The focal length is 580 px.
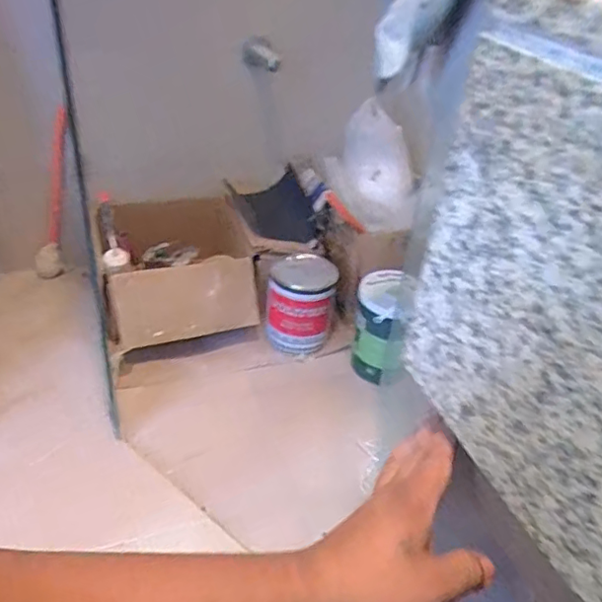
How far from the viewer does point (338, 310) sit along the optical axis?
141.5 cm

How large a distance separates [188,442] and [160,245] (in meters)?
0.611

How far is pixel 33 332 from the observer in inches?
53.80

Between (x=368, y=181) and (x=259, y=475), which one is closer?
(x=259, y=475)

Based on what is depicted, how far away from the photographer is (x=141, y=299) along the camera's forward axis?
1.366 meters

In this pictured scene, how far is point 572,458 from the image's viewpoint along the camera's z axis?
282mm

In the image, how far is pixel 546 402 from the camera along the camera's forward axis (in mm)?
293

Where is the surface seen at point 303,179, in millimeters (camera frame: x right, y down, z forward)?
(6, -313, 1484)

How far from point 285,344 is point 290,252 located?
0.761 feet

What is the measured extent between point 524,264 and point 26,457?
1060 millimetres

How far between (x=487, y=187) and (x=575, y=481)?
15.6 centimetres

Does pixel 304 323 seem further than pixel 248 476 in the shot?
Yes

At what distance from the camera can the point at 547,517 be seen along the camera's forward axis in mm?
306

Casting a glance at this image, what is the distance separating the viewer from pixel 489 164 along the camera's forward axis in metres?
0.308

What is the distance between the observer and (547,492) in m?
0.304

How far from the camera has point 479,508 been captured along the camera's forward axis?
0.599 m

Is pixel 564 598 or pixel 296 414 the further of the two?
pixel 296 414

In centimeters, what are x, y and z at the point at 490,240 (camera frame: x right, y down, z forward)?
(10.4, -3.3, 31.6)

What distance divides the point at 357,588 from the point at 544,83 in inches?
11.06

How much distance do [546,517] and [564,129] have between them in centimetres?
19.7

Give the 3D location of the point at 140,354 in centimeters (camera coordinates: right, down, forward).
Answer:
(-37.7, 12.7, 136.0)

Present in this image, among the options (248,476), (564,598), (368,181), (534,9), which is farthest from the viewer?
(368,181)

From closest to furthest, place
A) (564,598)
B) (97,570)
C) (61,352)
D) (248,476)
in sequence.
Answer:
1. (97,570)
2. (564,598)
3. (248,476)
4. (61,352)
